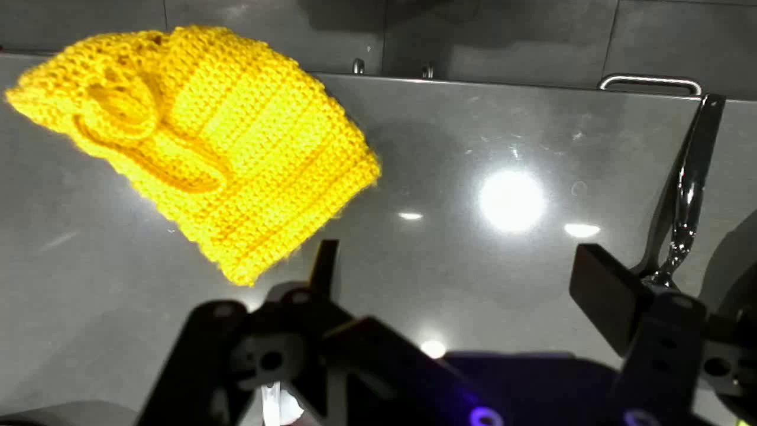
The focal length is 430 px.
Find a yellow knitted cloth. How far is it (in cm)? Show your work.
Position in the image: (236, 142)
Edges: (143, 196), (265, 44)
Span in pixels = √((265 − 143)² + (196 − 44)²) = 195 px
Actual span ≈ 15.9 cm
Distance = focal length × actual span ÷ span in pixels = 430 × 15.9 ÷ 195 = 35.1 cm
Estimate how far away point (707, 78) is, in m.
1.211
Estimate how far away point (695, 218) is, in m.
0.356
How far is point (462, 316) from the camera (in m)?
0.411
